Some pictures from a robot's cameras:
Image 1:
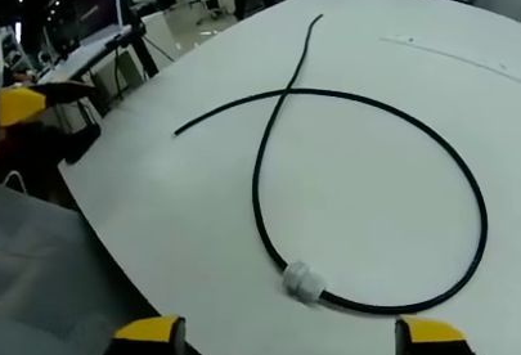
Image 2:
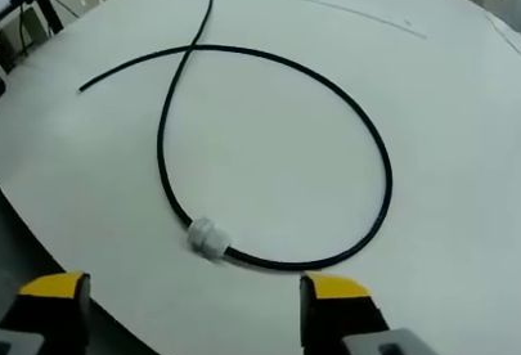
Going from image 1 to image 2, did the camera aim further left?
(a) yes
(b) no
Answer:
(b) no
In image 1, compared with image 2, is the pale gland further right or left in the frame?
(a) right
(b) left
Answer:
(a) right
